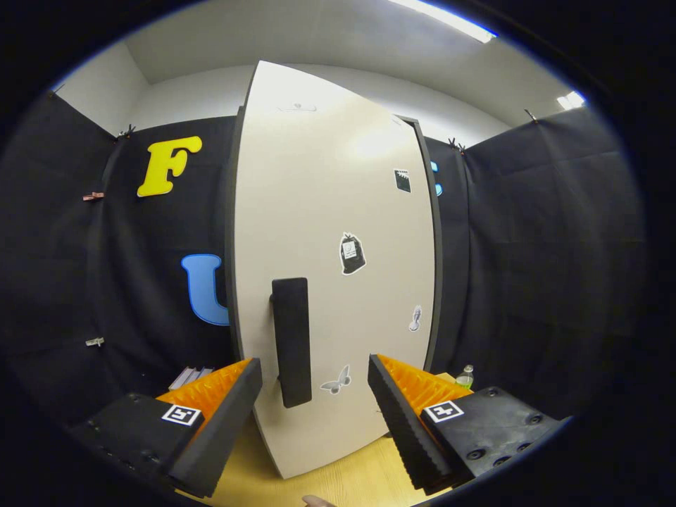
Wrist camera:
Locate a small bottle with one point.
<465, 376>
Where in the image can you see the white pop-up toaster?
I can't find the white pop-up toaster in this picture.
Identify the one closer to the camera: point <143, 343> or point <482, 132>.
Point <143, 343>.
